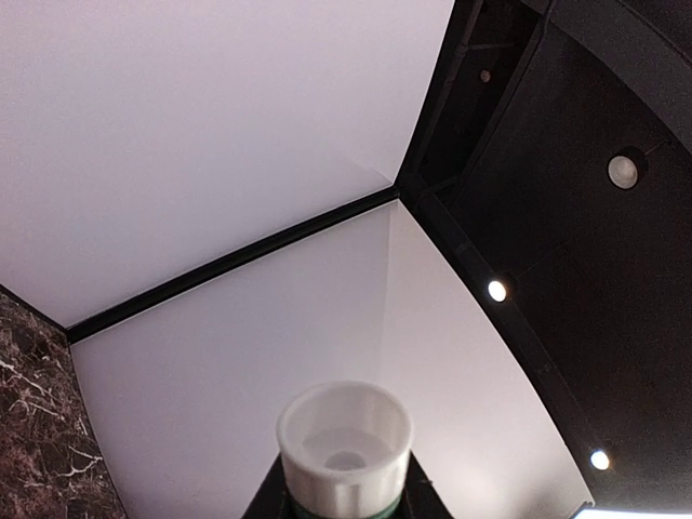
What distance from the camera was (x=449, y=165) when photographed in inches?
130.53

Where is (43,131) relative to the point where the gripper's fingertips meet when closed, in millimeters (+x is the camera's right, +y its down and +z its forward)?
(-396, -228, 277)

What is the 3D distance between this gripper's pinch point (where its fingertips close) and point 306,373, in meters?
0.726

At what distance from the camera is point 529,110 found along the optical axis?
2.232 metres

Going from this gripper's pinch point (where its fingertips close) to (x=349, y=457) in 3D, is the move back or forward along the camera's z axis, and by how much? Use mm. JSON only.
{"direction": "back", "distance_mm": 31}

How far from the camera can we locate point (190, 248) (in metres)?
0.784

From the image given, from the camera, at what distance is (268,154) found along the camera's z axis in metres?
0.674

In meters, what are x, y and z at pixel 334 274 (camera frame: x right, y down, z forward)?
(-0.006, 0.032, 0.911)

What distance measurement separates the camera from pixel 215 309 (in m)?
0.843

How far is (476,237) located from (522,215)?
0.588 m

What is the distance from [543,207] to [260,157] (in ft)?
8.091

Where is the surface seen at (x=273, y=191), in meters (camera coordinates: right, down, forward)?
(-0.137, -0.148, 0.780)

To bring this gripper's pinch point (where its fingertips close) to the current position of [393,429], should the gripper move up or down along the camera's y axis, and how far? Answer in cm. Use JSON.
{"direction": "up", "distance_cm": 2.3}

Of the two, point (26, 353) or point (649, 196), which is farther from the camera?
point (649, 196)

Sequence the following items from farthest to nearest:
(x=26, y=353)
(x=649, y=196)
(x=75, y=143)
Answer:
(x=649, y=196) → (x=26, y=353) → (x=75, y=143)

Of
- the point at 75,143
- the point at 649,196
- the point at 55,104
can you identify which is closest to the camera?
the point at 55,104

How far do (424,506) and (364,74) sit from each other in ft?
2.220

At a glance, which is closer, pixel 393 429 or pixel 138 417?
pixel 393 429

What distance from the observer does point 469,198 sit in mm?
2965

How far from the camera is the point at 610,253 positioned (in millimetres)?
2063

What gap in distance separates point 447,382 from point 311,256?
1.467 ft

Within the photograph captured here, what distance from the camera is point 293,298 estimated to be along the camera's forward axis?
0.873 meters

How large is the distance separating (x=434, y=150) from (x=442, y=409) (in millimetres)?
2752

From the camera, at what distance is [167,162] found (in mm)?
554

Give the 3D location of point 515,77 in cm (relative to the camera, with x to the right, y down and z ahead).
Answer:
(118.3, -121.7, 206.4)

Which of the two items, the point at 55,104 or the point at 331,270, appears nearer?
the point at 55,104

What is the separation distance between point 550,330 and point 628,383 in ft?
2.672
